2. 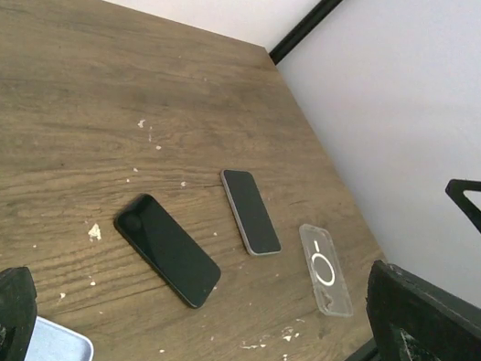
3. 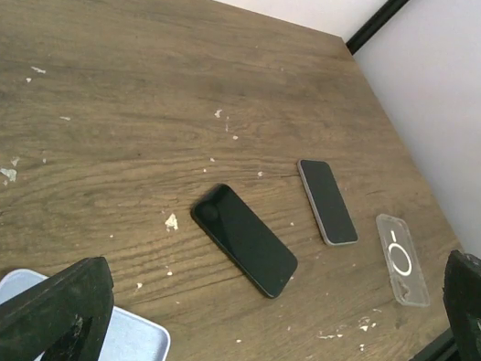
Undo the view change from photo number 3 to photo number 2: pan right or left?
left
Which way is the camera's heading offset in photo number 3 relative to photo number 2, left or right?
left
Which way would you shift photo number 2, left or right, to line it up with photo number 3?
right
